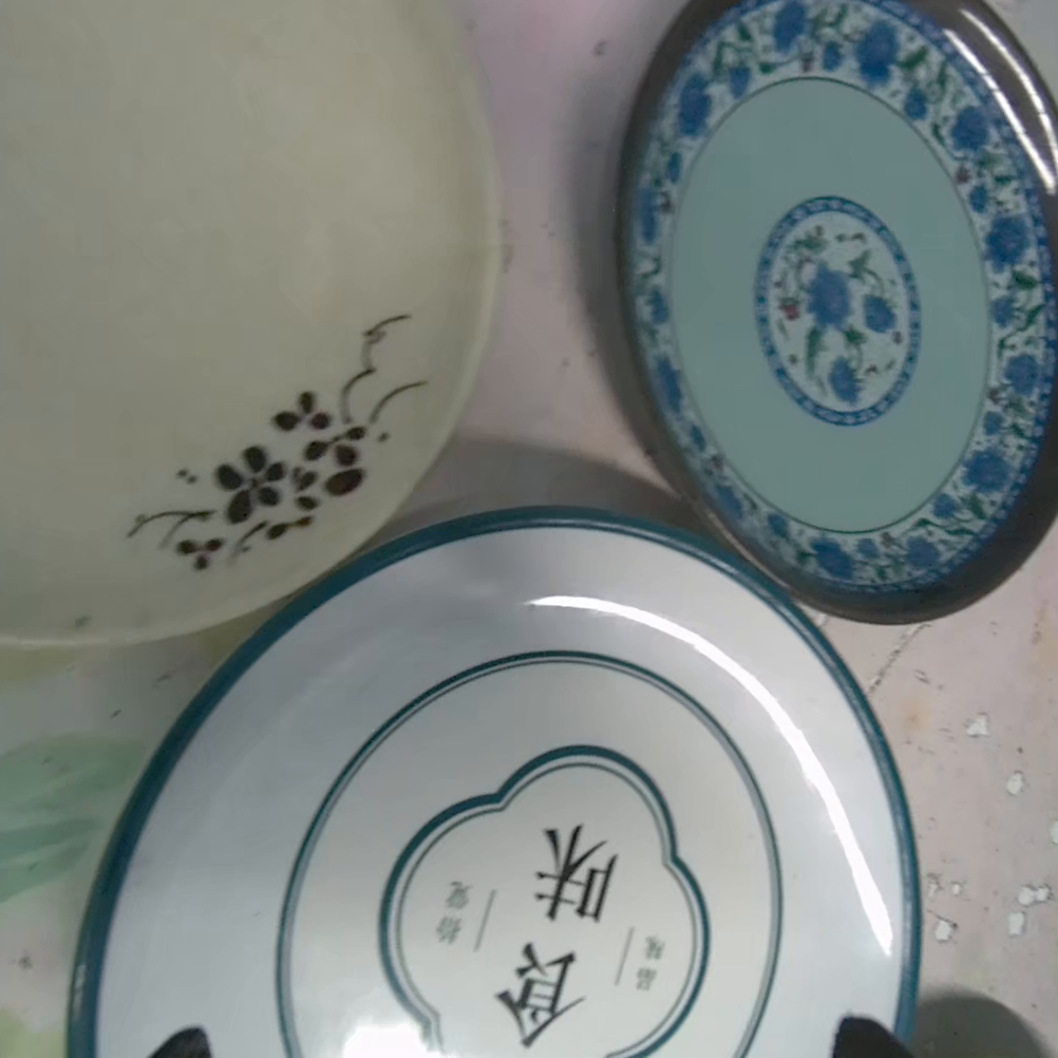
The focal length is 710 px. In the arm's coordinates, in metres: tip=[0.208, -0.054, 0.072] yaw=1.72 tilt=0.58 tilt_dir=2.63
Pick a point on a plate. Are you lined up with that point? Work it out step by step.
Plate: pixel (509, 877)
Where the gripper would land: (419, 875)
Offset right in the image ≈ 0.021 m
Offset up in the image ≈ -0.003 m
Image right, in the arm's axes = (cos(yaw), sin(yaw)) = (cos(1.72), sin(1.72)) = (-0.149, 0.989)
Image up, in the arm's axes = (-sin(yaw), cos(yaw)) = (-0.989, -0.149)
Move = offset right × image right + offset up × image up = 0.021 × (-0.149, 0.989) + (-0.003) × (-0.989, -0.149) = (0.000, 0.021) m
New position = tip + move = (0.208, -0.054) + (0.000, 0.021) = (0.208, -0.033) m
Distance to move = √(0.000² + 0.021²) = 0.021 m
Lined up (within 0.02 m)? 0.021 ≥ 0.02, so no
